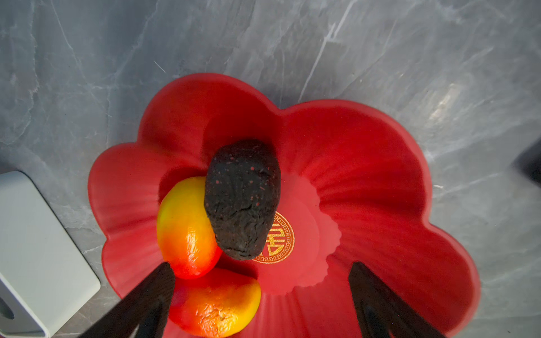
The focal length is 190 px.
Query: Which half, top or bottom, does the red flower-shaped dish at (x=365, y=175) occupy after the frame is given a three-quarter turn clockwise?
Result: Top.
Query: If the photo were rotated a quarter turn clockwise, would the red flower-shaped dish at (x=365, y=175) end up nearer the top or bottom?
Result: Bottom.
